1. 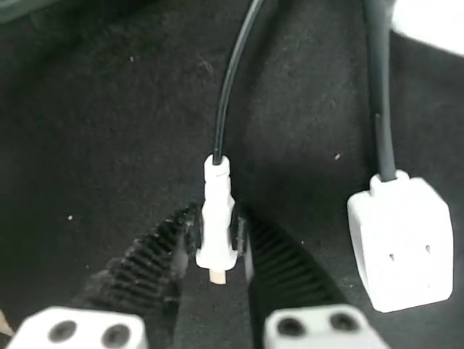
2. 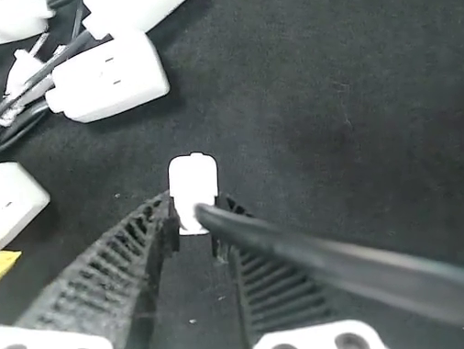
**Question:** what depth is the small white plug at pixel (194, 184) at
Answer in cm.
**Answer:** Estimated at 13.2 centimetres.

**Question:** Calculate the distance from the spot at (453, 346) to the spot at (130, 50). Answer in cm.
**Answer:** It's about 19.9 centimetres.

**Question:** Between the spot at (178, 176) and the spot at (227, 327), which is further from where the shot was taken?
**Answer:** Looks like the spot at (227, 327).

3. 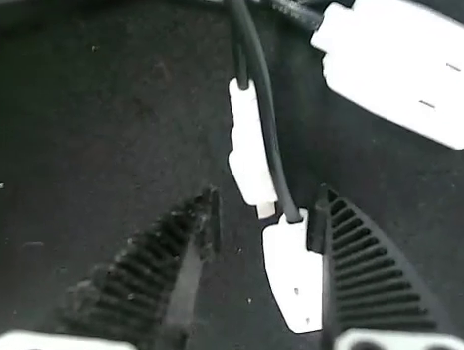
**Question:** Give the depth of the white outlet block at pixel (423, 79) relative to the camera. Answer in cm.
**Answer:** I'd estimate 12.3 centimetres.

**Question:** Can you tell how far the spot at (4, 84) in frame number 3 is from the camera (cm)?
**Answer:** Looks like 15.5 centimetres.

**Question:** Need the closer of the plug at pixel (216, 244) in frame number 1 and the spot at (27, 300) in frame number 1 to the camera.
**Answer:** Looks like the plug at pixel (216, 244) in frame number 1.

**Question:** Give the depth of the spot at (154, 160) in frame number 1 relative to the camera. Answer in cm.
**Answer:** I'd say 12.1 centimetres.

